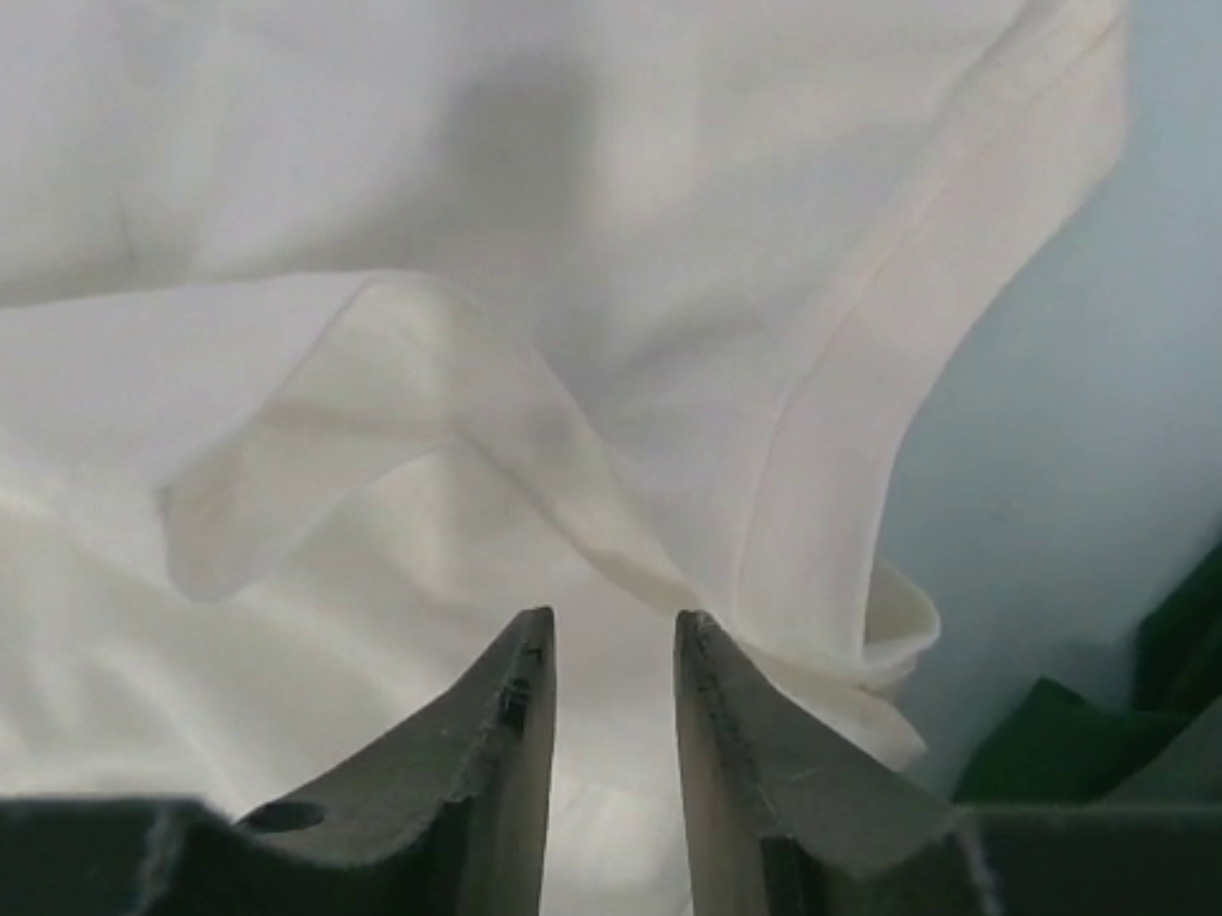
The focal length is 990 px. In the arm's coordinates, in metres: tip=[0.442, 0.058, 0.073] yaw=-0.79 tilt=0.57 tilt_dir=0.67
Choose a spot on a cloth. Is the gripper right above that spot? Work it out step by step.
Cloth: at (314, 287)
Going straight down, the gripper lands at: (601, 538)
Gap right in the picture ≈ -0.048 m
Gap up in the picture ≈ 0.046 m
Picture right, in the arm's axes = (cos(yaw), sin(yaw)) = (cos(-0.79), sin(-0.79)) = (0.704, -0.710)
Picture up, in the arm's axes = (-sin(yaw), cos(yaw)) = (0.710, 0.704)
Move = gap right × picture right + gap up × picture up = -0.048 × (0.704, -0.710) + 0.046 × (0.710, 0.704) = (-0.001, 0.066) m
Target = tip + move = (0.442, 0.058) + (-0.001, 0.066) = (0.441, 0.124) m
Length of the move = √((-0.001)² + 0.066²) = 0.066 m
Lined up (within 0.02 m)? 0.066 ≥ 0.02, so no
